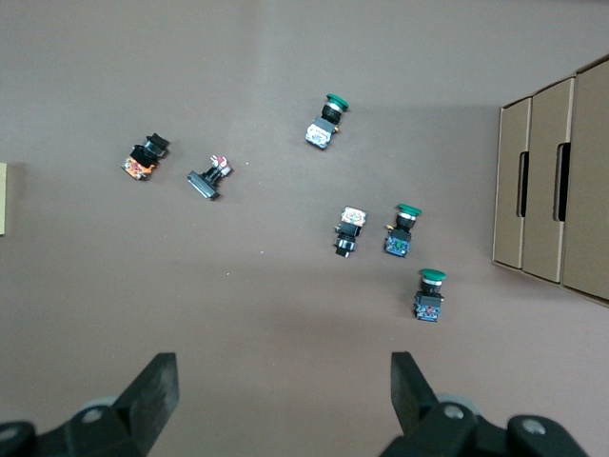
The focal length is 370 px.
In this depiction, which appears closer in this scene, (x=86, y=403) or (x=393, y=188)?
(x=393, y=188)

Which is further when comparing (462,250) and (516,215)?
(462,250)

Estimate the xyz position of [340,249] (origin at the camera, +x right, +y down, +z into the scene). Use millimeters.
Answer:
(52, 31, 580)

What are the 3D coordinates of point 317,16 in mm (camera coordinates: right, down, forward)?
(16, -331, 567)

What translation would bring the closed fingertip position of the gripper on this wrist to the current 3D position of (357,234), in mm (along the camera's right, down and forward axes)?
(89, -52, 412)

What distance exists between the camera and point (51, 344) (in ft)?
2.07

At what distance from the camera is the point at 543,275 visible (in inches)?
17.67

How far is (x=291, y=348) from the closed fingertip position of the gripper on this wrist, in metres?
0.47

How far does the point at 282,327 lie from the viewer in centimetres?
60.9

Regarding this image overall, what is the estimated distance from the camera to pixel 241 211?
597 mm

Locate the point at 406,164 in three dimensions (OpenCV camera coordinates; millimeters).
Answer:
(157, -103, 579)

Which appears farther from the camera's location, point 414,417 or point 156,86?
point 156,86

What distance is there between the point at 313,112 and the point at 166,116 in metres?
0.24

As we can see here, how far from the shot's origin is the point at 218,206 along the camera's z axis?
0.60 m

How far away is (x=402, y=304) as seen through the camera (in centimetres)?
59.7

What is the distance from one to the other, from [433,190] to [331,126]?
7.47 inches

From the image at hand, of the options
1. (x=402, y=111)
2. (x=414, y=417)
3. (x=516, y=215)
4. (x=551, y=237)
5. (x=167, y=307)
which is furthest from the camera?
(x=167, y=307)

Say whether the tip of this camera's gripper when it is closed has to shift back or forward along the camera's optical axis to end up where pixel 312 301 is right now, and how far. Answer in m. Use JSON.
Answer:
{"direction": "forward", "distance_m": 0.440}

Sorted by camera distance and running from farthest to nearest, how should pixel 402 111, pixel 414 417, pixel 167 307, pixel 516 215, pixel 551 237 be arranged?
1. pixel 167 307
2. pixel 402 111
3. pixel 516 215
4. pixel 551 237
5. pixel 414 417

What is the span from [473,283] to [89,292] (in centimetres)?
63.7

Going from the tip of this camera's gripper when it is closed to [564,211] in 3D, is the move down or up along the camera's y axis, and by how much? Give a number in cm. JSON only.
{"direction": "up", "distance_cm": 8.0}

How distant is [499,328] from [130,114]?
2.266ft

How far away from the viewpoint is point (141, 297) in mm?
617

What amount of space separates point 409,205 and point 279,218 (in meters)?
0.21

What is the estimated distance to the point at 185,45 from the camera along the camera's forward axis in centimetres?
57.9

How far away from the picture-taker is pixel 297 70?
575 mm

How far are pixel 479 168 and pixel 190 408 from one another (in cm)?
62.2
